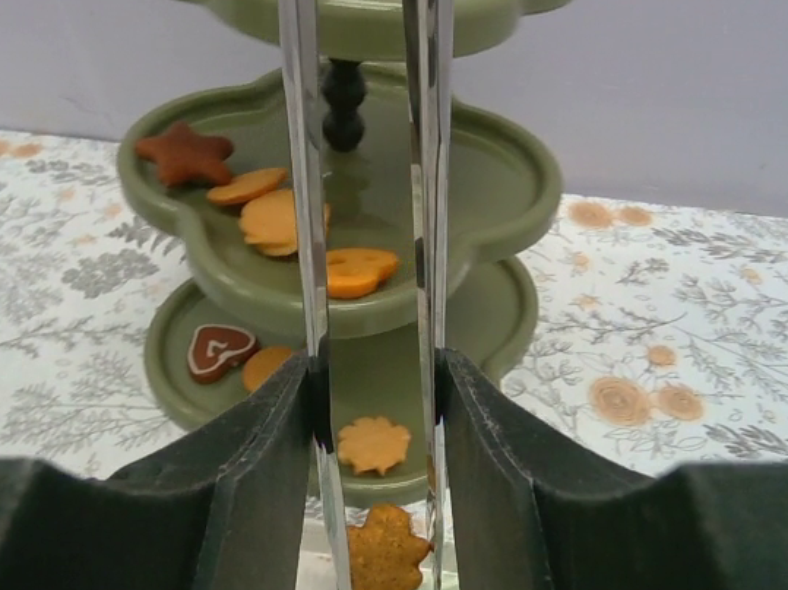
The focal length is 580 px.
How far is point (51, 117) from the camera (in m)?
0.603
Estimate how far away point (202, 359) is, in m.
0.386
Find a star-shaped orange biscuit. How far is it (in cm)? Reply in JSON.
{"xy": [187, 156], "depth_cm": 29.8}
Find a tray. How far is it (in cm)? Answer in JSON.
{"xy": [506, 186], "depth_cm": 32.5}
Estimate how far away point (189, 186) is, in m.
0.300
